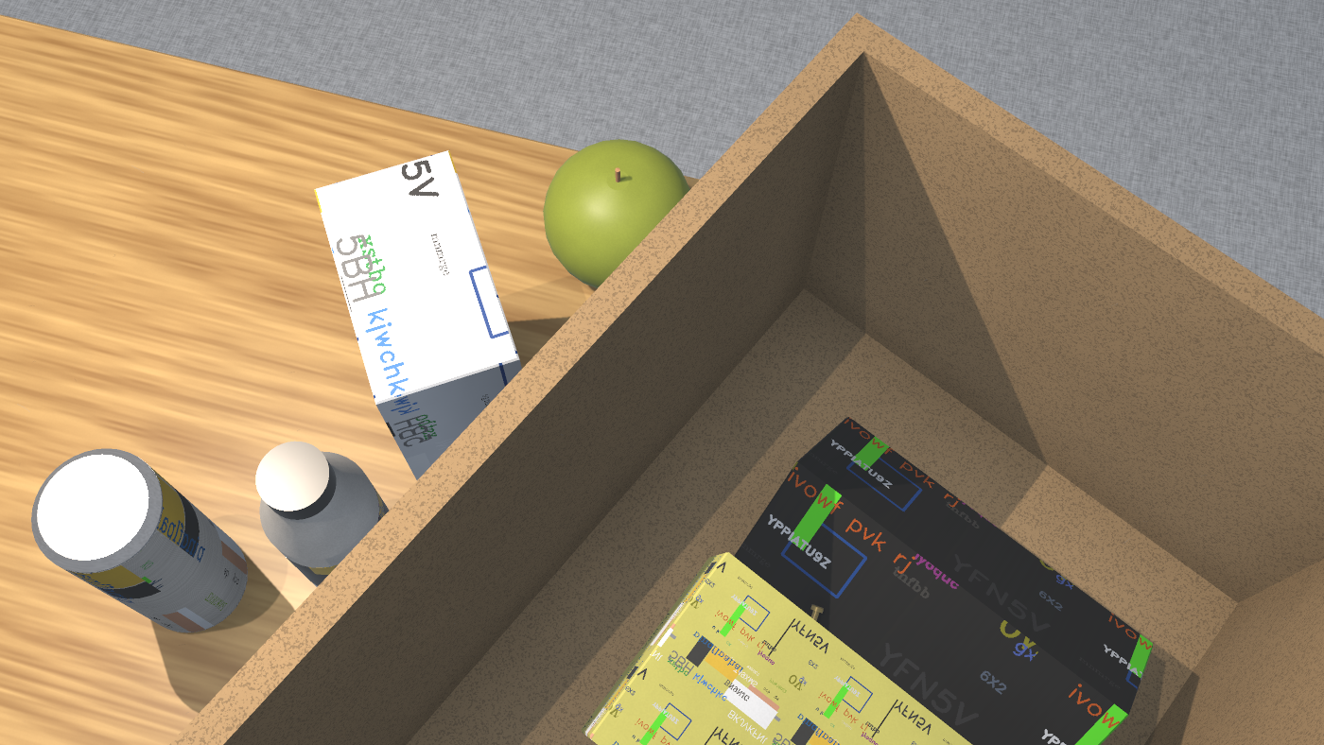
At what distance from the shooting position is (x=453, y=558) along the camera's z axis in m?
0.501

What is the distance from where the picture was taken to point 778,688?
0.518 m

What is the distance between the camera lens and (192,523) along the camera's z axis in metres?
0.582

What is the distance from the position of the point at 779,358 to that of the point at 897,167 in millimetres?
165

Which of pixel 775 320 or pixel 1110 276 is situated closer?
pixel 1110 276

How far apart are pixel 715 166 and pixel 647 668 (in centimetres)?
19.6

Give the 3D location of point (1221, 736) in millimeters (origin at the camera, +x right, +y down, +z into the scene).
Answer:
(226, 147, 533)

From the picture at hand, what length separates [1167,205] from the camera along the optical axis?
156.0 cm

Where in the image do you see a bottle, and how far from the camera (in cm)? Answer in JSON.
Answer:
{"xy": [315, 506], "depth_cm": 54.1}

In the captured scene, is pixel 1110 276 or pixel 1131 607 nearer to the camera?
pixel 1110 276

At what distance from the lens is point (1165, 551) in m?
0.672

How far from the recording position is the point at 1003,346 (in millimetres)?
626

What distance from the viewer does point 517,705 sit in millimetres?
640

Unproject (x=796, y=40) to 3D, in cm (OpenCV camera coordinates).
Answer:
(16.8, -41.4, 164.4)

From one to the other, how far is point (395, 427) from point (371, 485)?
57mm

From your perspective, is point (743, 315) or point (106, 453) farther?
point (743, 315)

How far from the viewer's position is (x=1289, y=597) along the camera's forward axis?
584mm

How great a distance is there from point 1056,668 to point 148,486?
15.24 inches
